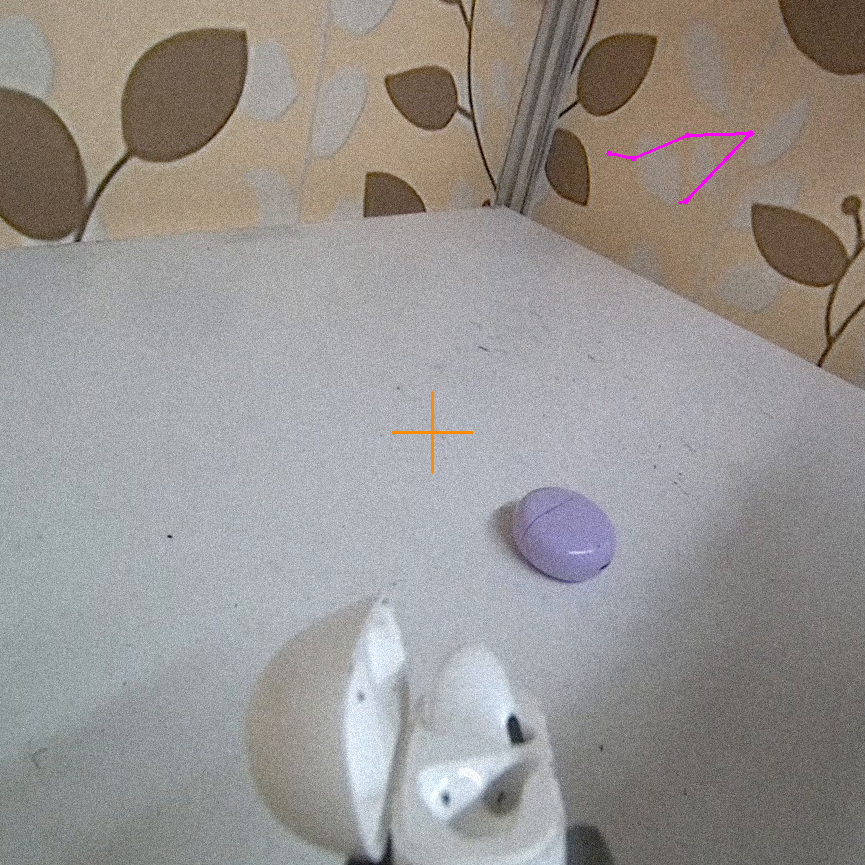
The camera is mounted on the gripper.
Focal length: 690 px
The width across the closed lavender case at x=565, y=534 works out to 48 millimetres.
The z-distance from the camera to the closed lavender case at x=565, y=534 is 308 millimetres.
